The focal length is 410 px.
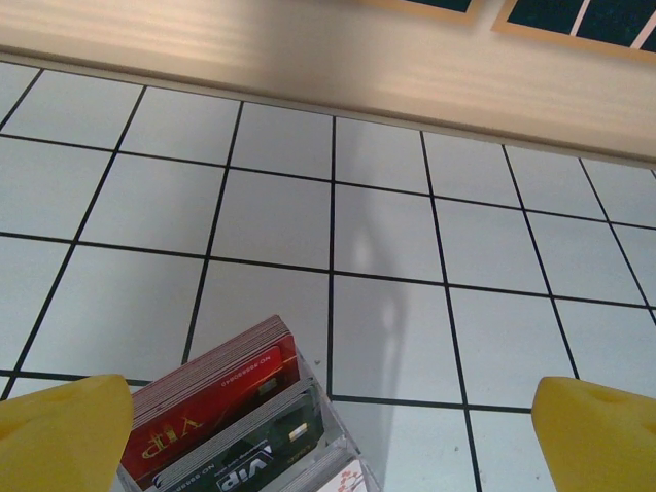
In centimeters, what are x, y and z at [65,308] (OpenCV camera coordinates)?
(-18.1, 4.3, 27.8)

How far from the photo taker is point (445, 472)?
0.263m

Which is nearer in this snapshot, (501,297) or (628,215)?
(501,297)

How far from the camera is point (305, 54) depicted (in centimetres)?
42.7

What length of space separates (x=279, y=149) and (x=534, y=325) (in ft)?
0.922

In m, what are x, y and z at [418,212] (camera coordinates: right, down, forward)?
(0.086, -0.032, 0.388)

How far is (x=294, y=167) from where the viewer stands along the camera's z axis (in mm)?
392

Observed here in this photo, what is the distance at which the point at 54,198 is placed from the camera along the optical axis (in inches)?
12.78

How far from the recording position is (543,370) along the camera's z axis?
0.318 m

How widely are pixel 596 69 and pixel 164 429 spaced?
52.3cm

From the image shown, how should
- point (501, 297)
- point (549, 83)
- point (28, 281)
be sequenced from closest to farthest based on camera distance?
1. point (28, 281)
2. point (501, 297)
3. point (549, 83)

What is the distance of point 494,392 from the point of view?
0.301m

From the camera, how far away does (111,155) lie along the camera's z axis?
1.179 feet

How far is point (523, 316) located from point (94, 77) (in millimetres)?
472

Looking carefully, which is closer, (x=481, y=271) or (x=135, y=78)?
(x=481, y=271)

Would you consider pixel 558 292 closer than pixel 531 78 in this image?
Yes

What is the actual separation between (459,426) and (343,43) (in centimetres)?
36.8

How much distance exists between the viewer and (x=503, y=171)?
1.461ft

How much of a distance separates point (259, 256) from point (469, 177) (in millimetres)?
242

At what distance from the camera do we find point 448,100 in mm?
468

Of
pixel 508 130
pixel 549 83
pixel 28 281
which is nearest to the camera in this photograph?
pixel 28 281

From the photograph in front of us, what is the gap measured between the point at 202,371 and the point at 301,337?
4.37 inches

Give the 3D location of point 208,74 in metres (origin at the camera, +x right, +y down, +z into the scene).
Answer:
(-0.131, -0.188, 0.445)
